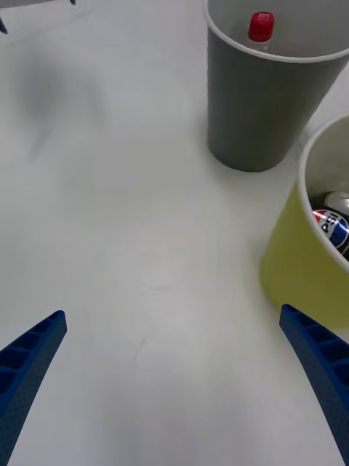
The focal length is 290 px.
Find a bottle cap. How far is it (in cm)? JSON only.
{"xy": [262, 26], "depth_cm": 36.8}
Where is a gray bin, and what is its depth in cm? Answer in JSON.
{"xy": [262, 102], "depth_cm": 37.1}
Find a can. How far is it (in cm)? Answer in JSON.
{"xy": [332, 226], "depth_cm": 32.7}
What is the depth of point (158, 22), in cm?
72.1
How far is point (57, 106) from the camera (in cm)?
58.7
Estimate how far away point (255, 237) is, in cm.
47.2
